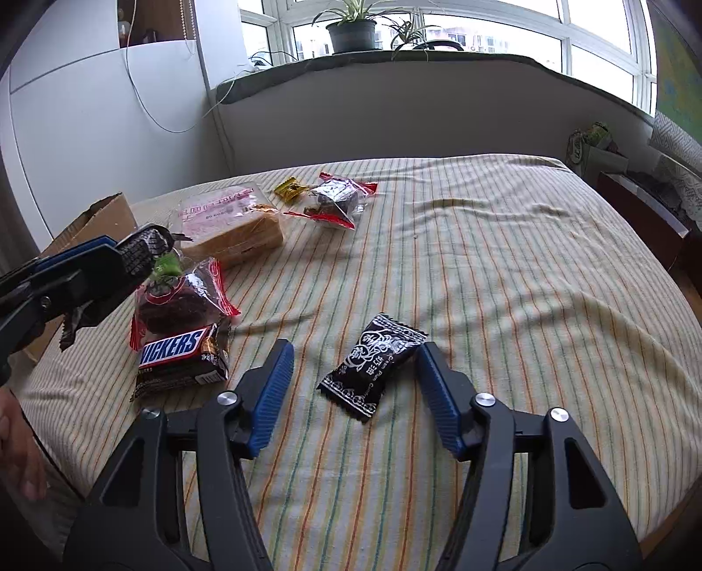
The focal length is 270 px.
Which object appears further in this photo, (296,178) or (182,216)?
(296,178)

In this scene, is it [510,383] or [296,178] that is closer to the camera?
[510,383]

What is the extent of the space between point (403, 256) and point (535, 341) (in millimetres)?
101

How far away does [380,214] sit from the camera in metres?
0.225

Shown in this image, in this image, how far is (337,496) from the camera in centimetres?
7.8

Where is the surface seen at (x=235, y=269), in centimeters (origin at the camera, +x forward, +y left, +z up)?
(19.4, 8.9, 0.7)

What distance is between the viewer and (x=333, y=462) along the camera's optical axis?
8.9 centimetres

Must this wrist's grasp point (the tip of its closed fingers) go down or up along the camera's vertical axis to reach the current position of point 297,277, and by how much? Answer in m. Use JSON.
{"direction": "up", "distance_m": 0.037}

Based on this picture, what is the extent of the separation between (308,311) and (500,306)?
0.108 meters

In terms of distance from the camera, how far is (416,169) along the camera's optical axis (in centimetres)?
29.2

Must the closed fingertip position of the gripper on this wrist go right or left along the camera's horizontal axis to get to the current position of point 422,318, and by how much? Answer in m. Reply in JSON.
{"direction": "right", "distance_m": 0.036}

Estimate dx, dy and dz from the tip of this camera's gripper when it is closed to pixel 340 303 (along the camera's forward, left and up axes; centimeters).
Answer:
(2.5, 0.8, 2.2)

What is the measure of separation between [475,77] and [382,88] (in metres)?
0.253

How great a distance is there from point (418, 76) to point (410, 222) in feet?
1.909

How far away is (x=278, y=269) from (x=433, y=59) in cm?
67.7

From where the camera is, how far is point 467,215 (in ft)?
0.693

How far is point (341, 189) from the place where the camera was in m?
0.211

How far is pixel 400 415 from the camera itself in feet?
0.333

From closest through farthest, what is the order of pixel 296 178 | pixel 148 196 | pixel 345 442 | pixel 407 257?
pixel 345 442
pixel 407 257
pixel 296 178
pixel 148 196

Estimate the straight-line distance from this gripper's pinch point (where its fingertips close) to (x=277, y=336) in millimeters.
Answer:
43

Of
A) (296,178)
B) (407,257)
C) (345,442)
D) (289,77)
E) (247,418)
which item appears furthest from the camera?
(289,77)

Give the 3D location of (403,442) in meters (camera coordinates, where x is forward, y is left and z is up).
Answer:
(0.093, -0.021, -0.066)

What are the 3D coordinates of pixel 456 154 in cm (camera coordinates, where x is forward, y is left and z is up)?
(66.2, -29.1, 34.3)

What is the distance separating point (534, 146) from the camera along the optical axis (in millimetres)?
592

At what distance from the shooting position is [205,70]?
0.557 meters

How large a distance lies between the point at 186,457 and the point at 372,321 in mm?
117

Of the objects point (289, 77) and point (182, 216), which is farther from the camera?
point (289, 77)
